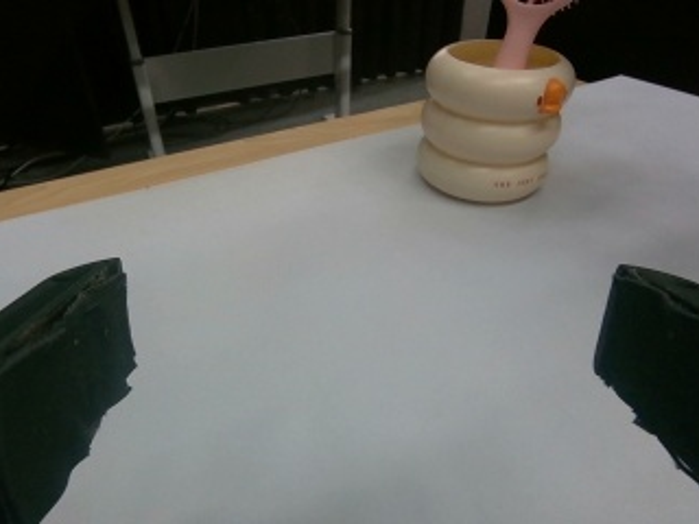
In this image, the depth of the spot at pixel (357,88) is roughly 244.7 centimetres.
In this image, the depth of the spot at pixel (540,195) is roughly 38.4 centimetres.
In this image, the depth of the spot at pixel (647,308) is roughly 8.3 centimetres.
